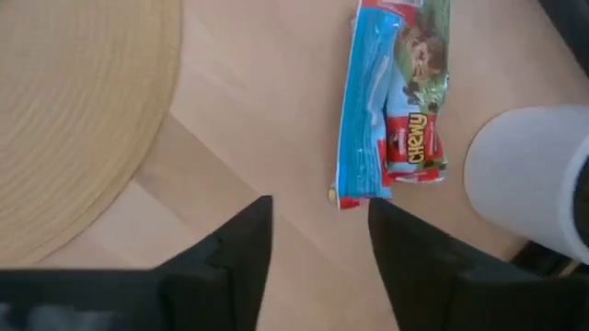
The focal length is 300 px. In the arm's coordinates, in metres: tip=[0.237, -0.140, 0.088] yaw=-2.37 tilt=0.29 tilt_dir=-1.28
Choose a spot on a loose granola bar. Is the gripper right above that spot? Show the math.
Loose granola bar: at (391, 97)
Going straight down, the gripper lands at: (290, 177)
Gap right in the picture ≈ 0.063 m
Gap up in the picture ≈ 0.053 m
Picture right, in the arm's axes = (cos(yaw), sin(yaw)) = (cos(-2.37), sin(-2.37)) = (-0.717, -0.697)
Picture up, in the arm's axes = (-sin(yaw), cos(yaw)) = (0.697, -0.717)
Move = gap right * picture right + gap up * picture up = 0.063 * (-0.717, -0.697) + 0.053 * (0.697, -0.717) = (-0.008, -0.082) m
New position = tip + move = (0.237, -0.140) + (-0.008, -0.082) = (0.229, -0.222) m
Length of the move = sqrt((-0.008)^2 + (-0.082)^2) = 0.082 m
Lined up (within 0.02 m)? 0.082 >= 0.02, so no
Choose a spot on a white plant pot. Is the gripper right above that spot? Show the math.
White plant pot: at (533, 179)
Going straight down, the gripper lands at: (290, 177)
Gap right in the picture ≈ 0.139 m
Gap up in the picture ≈ 0.003 m
Picture right, in the arm's axes = (cos(yaw), sin(yaw)) = (cos(-2.37), sin(-2.37)) = (-0.717, -0.697)
Picture up, in the arm's axes = (-sin(yaw), cos(yaw)) = (0.697, -0.717)
Move = gap right * picture right + gap up * picture up = 0.139 * (-0.717, -0.697) + 0.003 * (0.697, -0.717) = (-0.098, -0.099) m
New position = tip + move = (0.237, -0.140) + (-0.098, -0.099) = (0.139, -0.239) m
Length of the move = sqrt((-0.098)^2 + (-0.099)^2) = 0.139 m
Lined up (within 0.02 m)? 0.139 >= 0.02, so no
